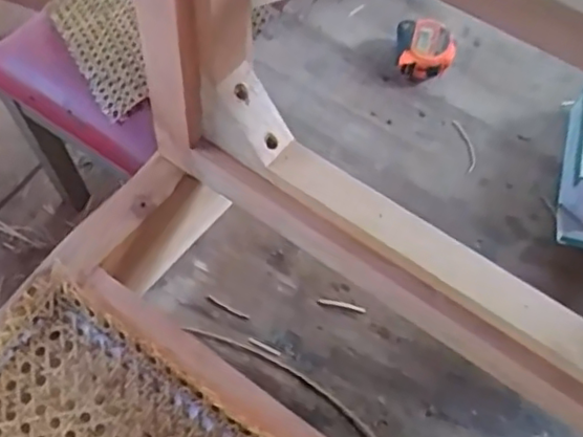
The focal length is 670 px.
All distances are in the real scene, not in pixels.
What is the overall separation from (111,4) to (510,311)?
30.55 inches

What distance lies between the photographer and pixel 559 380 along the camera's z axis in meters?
0.41

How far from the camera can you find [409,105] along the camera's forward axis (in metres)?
0.70

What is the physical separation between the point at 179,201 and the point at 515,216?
0.33 m

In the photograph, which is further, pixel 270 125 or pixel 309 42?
pixel 309 42

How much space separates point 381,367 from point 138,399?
8.71 inches

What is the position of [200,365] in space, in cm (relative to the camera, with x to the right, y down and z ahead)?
(-5.8, 9.3, 42.5)

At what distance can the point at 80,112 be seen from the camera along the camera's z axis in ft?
3.10

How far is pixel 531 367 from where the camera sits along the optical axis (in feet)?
1.36

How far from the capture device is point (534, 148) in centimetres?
68.7

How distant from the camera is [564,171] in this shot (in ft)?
2.19

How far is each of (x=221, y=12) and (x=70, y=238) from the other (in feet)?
0.65

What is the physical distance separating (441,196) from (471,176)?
1.56 inches

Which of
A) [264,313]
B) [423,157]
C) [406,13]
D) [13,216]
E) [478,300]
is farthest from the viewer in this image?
[13,216]

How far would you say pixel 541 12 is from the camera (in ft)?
1.08

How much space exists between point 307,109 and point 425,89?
13.0cm

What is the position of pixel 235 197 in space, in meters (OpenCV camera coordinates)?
(-0.040, -0.015, 0.481)

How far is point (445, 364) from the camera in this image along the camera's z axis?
0.57 m

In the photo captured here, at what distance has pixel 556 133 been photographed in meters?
0.69

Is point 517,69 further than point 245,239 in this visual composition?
Yes

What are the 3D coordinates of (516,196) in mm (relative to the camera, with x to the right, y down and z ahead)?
(222, -22, 655)

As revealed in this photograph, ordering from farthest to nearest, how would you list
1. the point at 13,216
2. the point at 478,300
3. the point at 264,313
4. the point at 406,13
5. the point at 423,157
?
the point at 13,216
the point at 406,13
the point at 423,157
the point at 264,313
the point at 478,300

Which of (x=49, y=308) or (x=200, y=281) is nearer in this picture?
(x=49, y=308)
